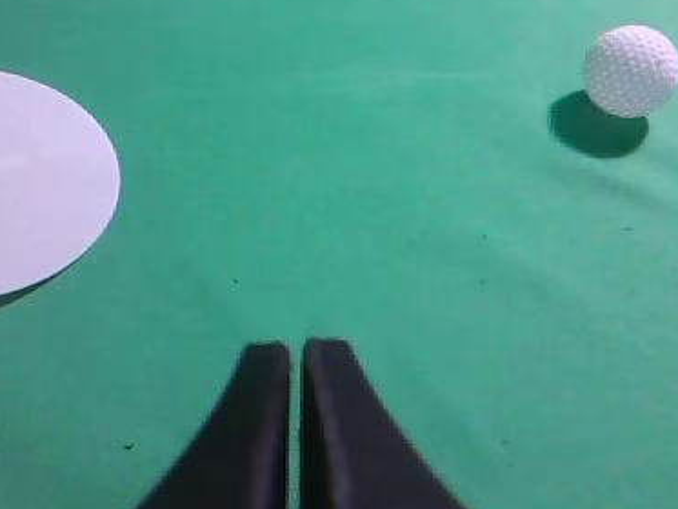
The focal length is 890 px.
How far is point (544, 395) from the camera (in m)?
0.300
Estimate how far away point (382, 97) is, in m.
0.405
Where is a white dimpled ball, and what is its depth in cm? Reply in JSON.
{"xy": [631, 64], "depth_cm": 37.9}
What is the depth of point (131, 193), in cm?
35.2
